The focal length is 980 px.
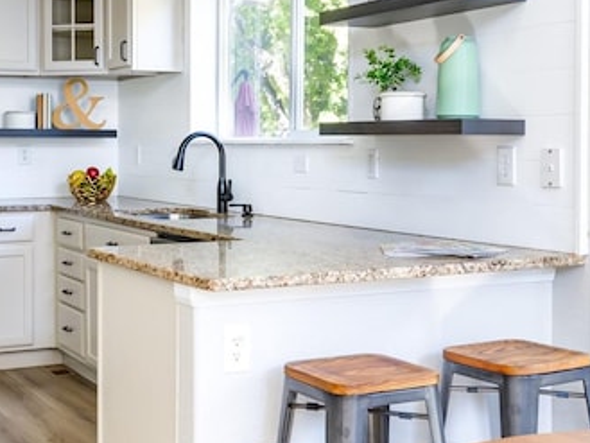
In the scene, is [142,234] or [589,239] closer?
[589,239]

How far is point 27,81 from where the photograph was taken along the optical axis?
563cm

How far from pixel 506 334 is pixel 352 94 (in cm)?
129

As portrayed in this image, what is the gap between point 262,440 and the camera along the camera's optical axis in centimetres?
253

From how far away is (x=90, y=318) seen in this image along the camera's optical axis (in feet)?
15.3

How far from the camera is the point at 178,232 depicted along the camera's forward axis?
380 centimetres

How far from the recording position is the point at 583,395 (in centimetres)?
259

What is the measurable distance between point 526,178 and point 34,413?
2413 millimetres

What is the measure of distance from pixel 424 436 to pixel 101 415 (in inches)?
38.0

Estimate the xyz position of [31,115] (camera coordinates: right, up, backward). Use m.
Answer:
(-1.52, 0.61, -5.52)

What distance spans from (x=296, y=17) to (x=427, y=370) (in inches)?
93.6

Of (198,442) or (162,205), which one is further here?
(162,205)

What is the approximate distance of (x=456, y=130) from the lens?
2915mm

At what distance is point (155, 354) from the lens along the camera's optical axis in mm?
2607

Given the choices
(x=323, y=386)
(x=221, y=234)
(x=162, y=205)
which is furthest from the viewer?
(x=162, y=205)

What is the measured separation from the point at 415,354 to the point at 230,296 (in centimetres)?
60

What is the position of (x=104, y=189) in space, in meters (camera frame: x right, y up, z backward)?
(-1.04, 0.18, -5.29)

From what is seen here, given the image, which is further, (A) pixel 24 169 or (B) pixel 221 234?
(A) pixel 24 169

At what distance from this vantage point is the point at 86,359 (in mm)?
4727

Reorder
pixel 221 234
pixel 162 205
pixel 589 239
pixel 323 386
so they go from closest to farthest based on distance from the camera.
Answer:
pixel 323 386, pixel 589 239, pixel 221 234, pixel 162 205

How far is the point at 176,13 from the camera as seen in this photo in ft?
16.5

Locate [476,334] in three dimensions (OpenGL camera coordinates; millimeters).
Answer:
(510, -318, -2817)

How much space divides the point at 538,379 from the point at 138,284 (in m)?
1.08
